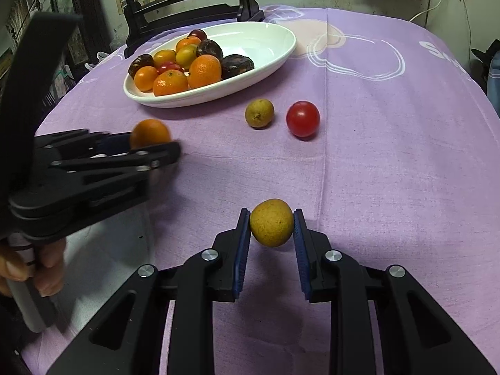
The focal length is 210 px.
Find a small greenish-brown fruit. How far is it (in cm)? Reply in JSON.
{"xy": [260, 110], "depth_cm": 18.4}
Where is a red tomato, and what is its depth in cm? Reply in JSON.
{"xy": [302, 116], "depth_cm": 17.0}
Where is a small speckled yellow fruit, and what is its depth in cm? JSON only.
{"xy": [271, 219], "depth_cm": 10.6}
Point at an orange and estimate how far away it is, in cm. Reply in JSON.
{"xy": [204, 70], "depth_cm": 19.9}
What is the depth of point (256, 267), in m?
0.122
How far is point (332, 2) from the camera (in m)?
0.768
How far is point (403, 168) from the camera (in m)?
0.149
